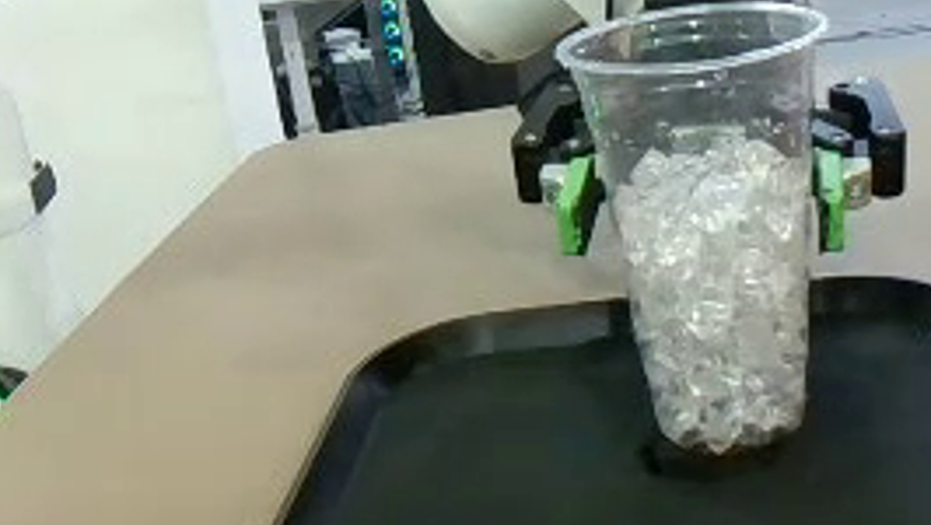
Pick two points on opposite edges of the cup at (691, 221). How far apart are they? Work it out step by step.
Real span ≈ 15.2 cm
Opposite edges: (691, 8), (691, 449)
Span in pixels = 449 - 8 = 441 px
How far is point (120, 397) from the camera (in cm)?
56.9
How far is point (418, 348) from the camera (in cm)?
54.1
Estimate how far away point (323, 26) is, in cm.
342.7
